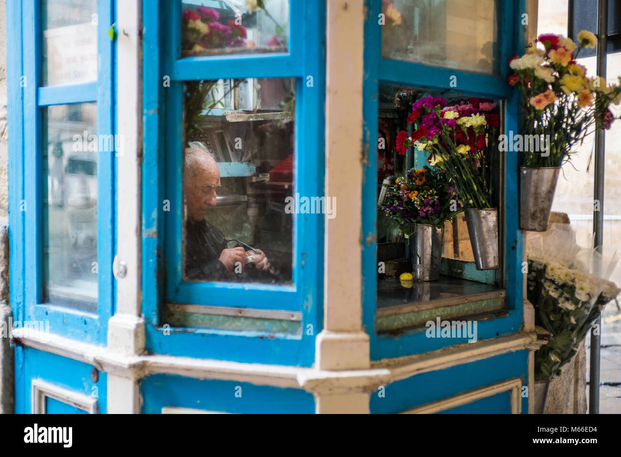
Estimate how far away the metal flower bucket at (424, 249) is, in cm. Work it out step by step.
Edges: (426, 224), (425, 281)
Physical size ≈ 30.5 cm
Size in pixels = sqrt((426 - 425)^2 + (281 - 224)^2) = 57 px
Focal length ≈ 590 px
Distance = focal length * physical size / size in pixels = 590 * 30.5 / 57 = 315.7 cm
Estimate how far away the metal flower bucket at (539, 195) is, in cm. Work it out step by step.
Edges: (540, 167), (539, 231)
Physical size ≈ 28.9 cm
Size in pixels = sqrt((540 - 539)^2 + (231 - 167)^2) = 64 px
Distance = focal length * physical size / size in pixels = 590 * 28.9 / 64 = 266.4 cm
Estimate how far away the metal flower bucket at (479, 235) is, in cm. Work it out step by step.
Edges: (481, 208), (482, 270)
Physical size ≈ 28.4 cm
Size in pixels = sqrt((482 - 481)^2 + (270 - 208)^2) = 62 px
Distance = focal length * physical size / size in pixels = 590 * 28.4 / 62 = 270.3 cm
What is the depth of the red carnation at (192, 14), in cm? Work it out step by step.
Edges: (182, 16), (199, 15)
Physical size ≈ 6.8 cm
Size in pixels = sqrt((199 - 182)^2 + (16 - 15)^2) = 17 px
Distance = focal length * physical size / size in pixels = 590 * 6.8 / 17 = 236.0 cm
